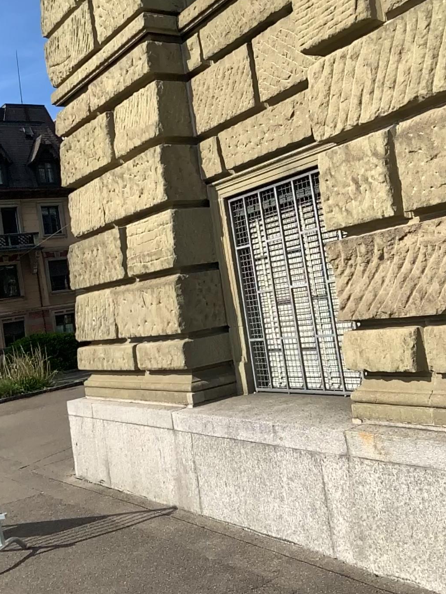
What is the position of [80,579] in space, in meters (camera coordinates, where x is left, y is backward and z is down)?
(0.81, -4.09, 1.60)

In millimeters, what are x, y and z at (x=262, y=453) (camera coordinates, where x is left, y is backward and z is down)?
(-244, -4292, 945)

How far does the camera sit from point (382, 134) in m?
3.43

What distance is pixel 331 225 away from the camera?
3.71m

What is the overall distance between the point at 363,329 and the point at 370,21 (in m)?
1.59

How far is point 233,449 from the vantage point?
4529 mm

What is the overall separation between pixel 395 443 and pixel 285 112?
2280mm

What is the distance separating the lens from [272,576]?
12.0ft

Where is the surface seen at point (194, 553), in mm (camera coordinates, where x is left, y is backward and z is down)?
(162, -4148, 1484)

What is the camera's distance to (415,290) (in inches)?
132

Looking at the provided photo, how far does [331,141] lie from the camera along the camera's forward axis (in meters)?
3.69

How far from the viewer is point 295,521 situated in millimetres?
4043

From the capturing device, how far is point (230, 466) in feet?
15.0

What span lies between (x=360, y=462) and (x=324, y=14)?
2380 millimetres

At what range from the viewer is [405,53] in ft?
10.6
